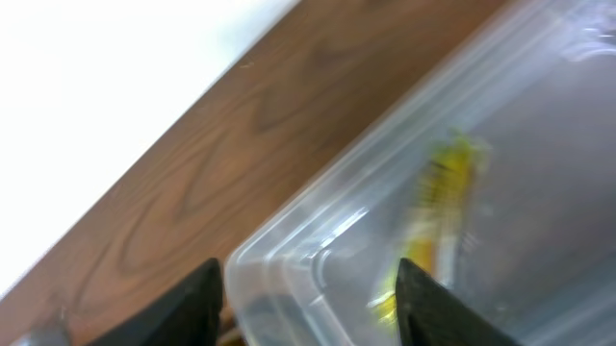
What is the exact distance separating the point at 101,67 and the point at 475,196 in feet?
1.13

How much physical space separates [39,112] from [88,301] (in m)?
0.24

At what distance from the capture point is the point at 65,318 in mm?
398

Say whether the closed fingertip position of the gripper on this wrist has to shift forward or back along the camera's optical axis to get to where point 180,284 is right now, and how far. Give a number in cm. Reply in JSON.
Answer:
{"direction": "back", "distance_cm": 2.0}

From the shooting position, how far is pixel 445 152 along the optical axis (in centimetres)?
24.7

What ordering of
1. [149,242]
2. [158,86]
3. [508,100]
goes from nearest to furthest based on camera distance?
1. [508,100]
2. [158,86]
3. [149,242]

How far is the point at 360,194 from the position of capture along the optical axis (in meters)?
0.26

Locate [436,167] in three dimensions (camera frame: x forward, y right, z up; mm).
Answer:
(246, 104, 3)

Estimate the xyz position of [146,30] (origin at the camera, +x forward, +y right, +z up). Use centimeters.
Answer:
(28.8, -14.7, 13.2)

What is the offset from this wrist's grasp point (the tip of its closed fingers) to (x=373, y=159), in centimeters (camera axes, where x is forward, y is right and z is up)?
(12.3, 4.8, 4.4)

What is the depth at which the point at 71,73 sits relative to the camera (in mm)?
280

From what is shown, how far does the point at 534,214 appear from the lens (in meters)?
0.21

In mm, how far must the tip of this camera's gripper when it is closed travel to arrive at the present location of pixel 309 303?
189

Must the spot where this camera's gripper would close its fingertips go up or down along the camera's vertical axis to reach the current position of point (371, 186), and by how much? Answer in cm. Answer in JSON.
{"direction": "up", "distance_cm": 2.2}

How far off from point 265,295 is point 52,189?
1.038ft

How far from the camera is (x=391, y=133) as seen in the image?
0.20 meters

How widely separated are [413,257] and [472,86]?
0.14 meters

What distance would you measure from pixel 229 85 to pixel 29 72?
180 millimetres

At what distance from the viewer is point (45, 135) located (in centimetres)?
30.9

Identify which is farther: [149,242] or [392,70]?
[149,242]

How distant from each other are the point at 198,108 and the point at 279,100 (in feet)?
0.37

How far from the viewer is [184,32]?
1.014 feet

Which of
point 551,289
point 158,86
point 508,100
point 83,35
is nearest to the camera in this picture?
point 551,289

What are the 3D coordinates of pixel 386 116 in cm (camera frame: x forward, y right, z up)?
(28.4, 7.4, 5.0)

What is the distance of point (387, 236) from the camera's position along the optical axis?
25.0cm

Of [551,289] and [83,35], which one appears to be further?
[83,35]
